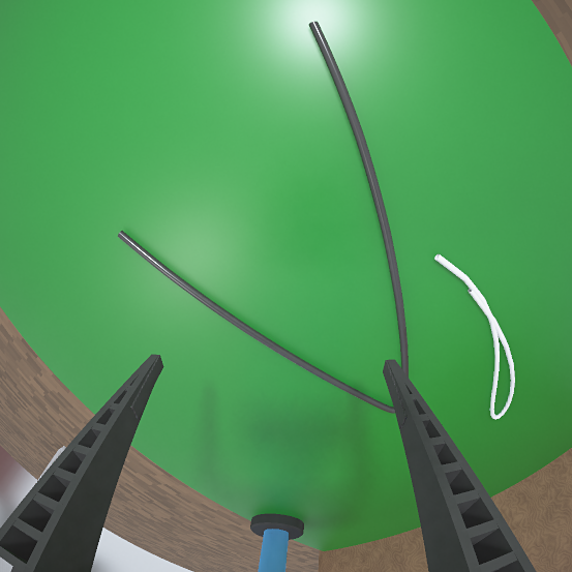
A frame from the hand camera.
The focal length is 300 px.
Find the distance between the spot at pixel x=493, y=351 and the spot at pixel x=290, y=545. Use meters.
=> 2.700
Find the distance between the spot at pixel x=199, y=256 and the spot at pixel x=209, y=197. Use meters.
=> 0.045
Find the distance between the spot at pixel x=67, y=385 and the spot at pixel x=44, y=206. Use meters.
=> 0.233
How far from the camera would you say the spot at pixel x=290, y=545 is in meters?
=> 1.864
Compute the depth of the spot at pixel x=209, y=197 in camera coordinates. Use meters.
=> 0.196
Depth check: is the spot at pixel x=67, y=385 in front of the spot at pixel x=199, y=256 from the camera's point of view? Write 1 for yes and 0 for no.
=> 0
